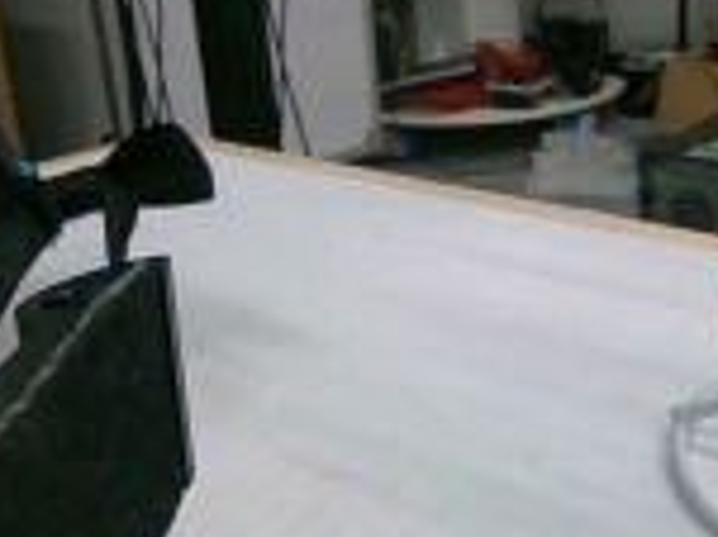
[INFO] distance from camera to the spot at column 306, row 92: 265cm.
[INFO] estimated depth of the spot at column 397, row 45: 321cm.
[INFO] camera-to-spot at column 649, row 401 distance: 36cm.
